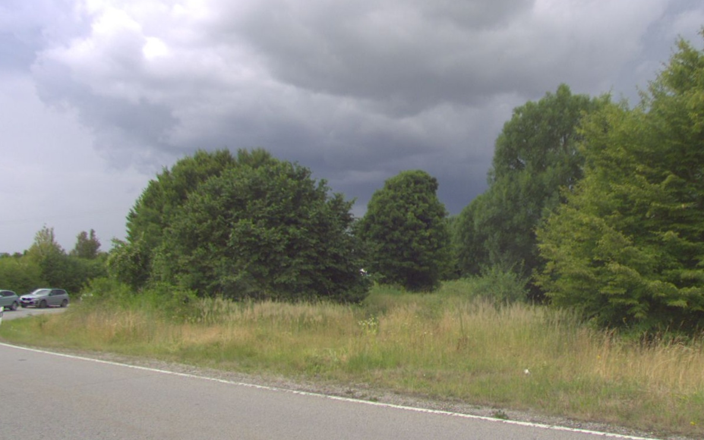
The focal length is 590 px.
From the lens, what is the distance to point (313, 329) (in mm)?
17890

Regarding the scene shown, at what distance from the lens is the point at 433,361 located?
10.6 m

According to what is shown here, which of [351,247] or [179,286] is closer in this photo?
[179,286]

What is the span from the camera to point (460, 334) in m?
13.5

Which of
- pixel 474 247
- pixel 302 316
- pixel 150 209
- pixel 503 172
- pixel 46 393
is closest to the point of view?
pixel 46 393

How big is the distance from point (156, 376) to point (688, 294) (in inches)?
371

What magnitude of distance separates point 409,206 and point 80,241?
44526mm

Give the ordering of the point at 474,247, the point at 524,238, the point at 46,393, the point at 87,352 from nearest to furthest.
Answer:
1. the point at 46,393
2. the point at 87,352
3. the point at 524,238
4. the point at 474,247

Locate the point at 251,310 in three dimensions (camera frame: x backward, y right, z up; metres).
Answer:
(-19.60, -3.25, -2.89)

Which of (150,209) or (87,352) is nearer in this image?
(87,352)

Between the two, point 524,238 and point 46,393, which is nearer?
point 46,393

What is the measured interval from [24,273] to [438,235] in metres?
43.8

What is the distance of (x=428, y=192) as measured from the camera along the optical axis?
168 ft

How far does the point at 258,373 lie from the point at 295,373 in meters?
0.65

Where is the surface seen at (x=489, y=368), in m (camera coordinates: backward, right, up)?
(-9.08, 2.17, -2.29)

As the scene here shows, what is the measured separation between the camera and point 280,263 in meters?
23.4

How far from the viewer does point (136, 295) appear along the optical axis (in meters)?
30.8

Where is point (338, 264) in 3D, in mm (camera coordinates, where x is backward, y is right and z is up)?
(-26895, -580, -1949)

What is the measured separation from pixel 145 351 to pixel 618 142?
11.9 m

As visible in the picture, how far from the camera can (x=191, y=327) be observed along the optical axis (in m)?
18.6

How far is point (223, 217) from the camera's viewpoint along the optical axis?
24467mm

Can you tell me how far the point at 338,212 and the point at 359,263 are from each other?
2.91 metres

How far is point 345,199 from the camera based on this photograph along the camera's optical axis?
27.3 metres
